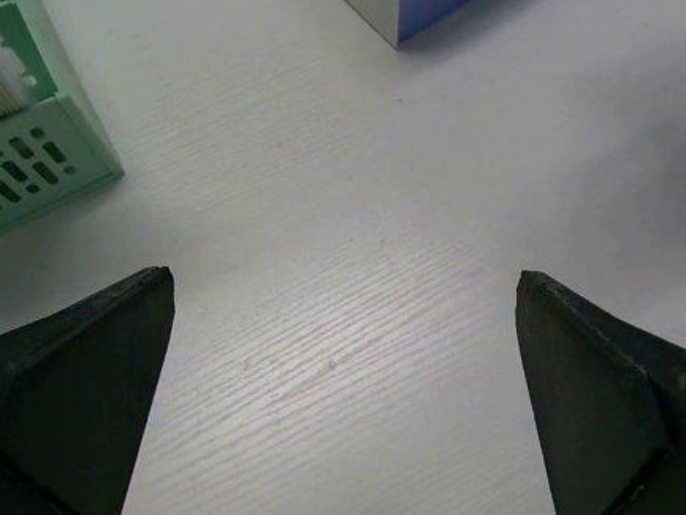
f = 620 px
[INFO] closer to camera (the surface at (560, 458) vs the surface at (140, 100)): The surface at (560, 458)
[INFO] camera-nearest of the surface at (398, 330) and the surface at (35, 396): The surface at (35, 396)
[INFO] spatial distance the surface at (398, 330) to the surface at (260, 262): 0.095 m
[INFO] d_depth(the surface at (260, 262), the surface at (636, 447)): 0.305 m
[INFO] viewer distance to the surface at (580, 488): 0.106 m
